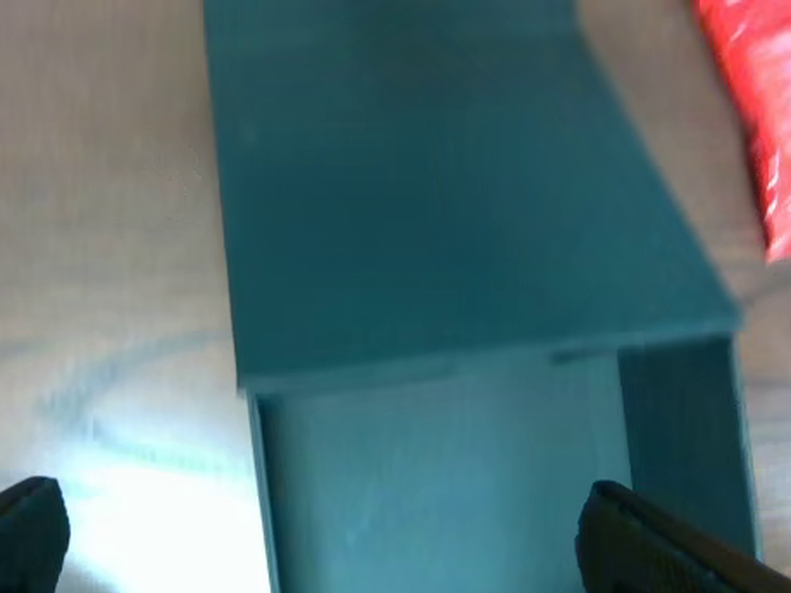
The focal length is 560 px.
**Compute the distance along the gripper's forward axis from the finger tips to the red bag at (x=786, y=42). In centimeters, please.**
Something like 24.5 cm.

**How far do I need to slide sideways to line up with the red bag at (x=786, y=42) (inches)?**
9.4 in right, approximately.

